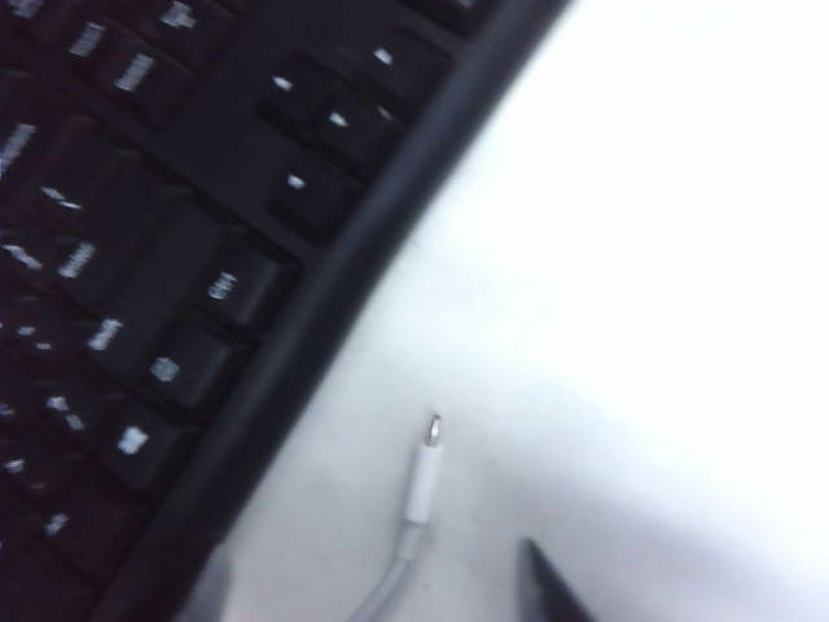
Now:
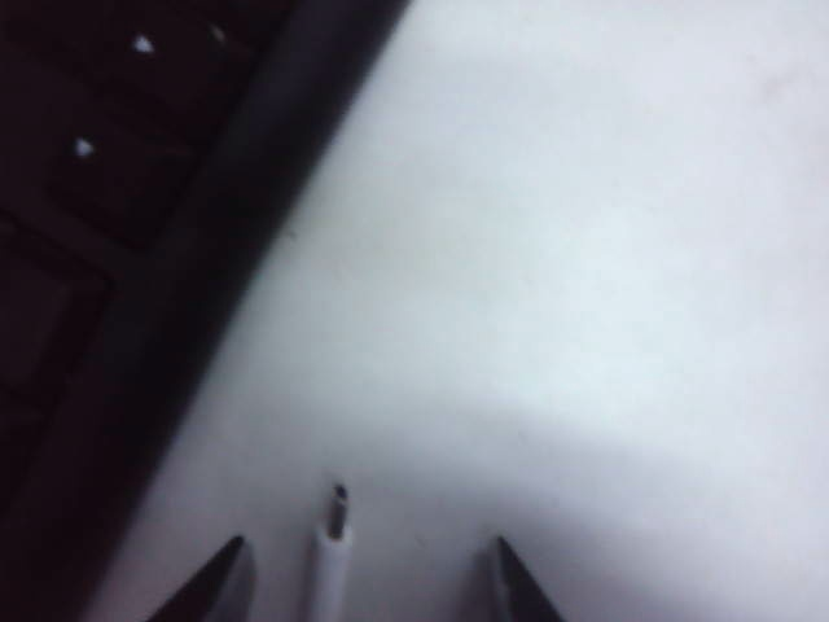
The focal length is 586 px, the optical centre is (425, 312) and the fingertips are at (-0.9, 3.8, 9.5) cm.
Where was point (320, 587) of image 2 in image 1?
[418, 478]
